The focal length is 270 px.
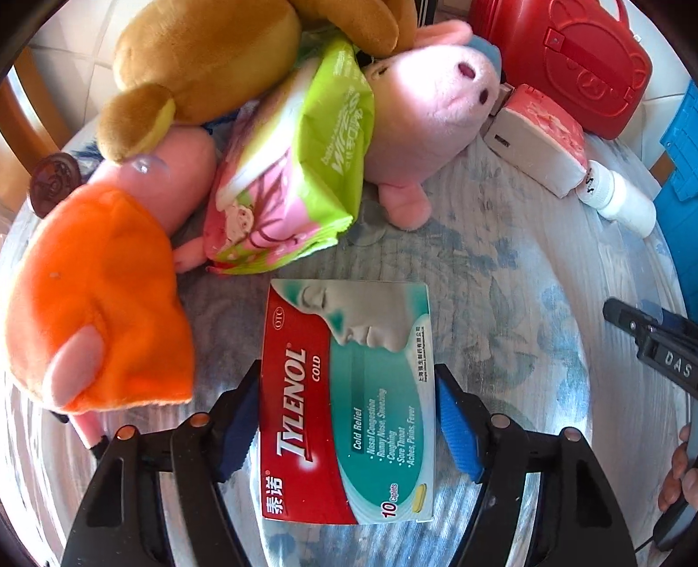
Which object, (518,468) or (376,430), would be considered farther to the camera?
(376,430)

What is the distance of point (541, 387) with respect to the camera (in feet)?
0.391

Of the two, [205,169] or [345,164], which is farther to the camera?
[205,169]

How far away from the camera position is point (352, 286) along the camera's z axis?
0.384 ft

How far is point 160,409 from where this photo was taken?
0.359ft

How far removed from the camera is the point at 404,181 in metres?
0.131

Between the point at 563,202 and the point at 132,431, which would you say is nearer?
the point at 132,431

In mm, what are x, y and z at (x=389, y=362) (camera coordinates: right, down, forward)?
(16, 31, 101)

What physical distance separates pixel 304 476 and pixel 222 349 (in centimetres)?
7.2

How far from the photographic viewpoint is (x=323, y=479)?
8.0 centimetres

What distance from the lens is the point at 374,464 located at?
8.3 cm

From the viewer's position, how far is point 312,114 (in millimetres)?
67

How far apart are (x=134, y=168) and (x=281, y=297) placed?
0.103 m

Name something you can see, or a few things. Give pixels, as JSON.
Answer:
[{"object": "pink pig plush", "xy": [433, 125]}, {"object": "orange-dressed pig plush", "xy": [101, 306]}, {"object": "brown bear plush", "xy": [207, 59]}, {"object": "green wipes pack", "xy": [296, 169]}]

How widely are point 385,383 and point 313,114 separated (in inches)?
3.72

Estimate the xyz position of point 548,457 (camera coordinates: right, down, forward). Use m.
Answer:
(0.062, 0.053, 0.054)

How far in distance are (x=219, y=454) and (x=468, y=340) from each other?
12.2 cm

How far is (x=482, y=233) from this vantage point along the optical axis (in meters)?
0.155
